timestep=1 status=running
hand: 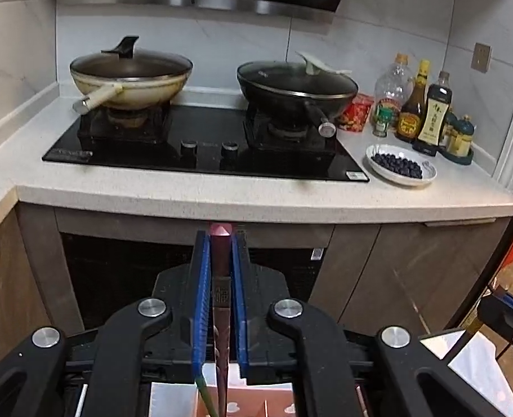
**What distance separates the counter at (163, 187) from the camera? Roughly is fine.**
0.66 m

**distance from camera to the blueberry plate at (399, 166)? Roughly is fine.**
0.84 m

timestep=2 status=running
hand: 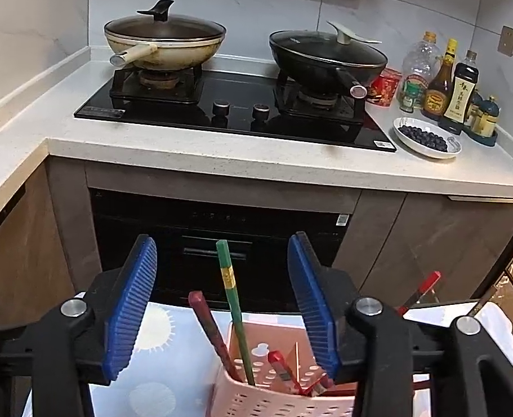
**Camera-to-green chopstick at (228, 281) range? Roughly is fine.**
0.25 m

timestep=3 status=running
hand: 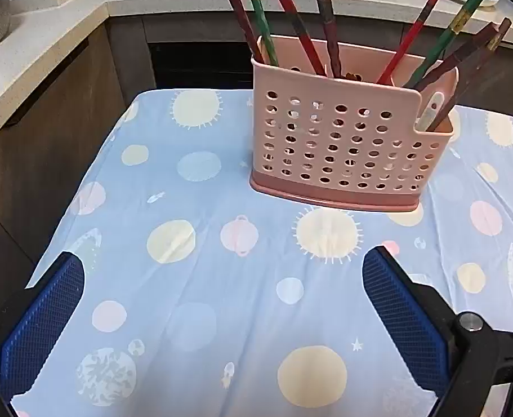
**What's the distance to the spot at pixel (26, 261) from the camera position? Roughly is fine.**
0.51 m

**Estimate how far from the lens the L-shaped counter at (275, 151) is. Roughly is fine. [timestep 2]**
0.70 m

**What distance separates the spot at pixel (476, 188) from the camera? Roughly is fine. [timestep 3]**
0.36 m

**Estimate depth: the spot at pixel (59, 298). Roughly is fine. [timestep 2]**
0.80 m

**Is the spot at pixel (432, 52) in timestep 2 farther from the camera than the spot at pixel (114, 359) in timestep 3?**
Yes

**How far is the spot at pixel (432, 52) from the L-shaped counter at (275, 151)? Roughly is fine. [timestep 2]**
0.78 m

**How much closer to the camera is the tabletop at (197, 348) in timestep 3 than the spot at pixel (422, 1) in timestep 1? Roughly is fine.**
0.75 m

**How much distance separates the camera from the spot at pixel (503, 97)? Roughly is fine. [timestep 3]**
0.73 m

